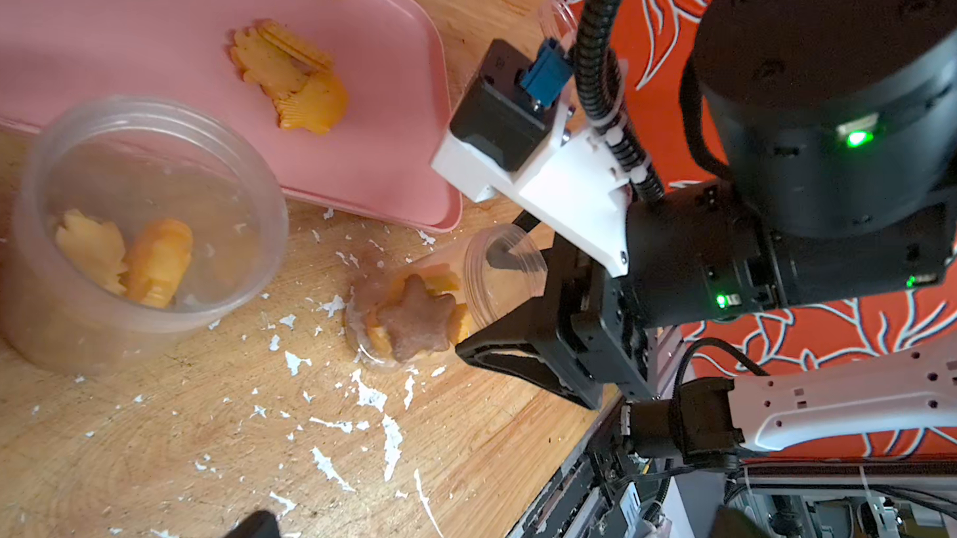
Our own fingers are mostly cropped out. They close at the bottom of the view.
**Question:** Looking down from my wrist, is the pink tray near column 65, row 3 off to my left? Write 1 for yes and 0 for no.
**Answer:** 1

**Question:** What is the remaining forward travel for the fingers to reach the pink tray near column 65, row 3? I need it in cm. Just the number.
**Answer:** 19.5

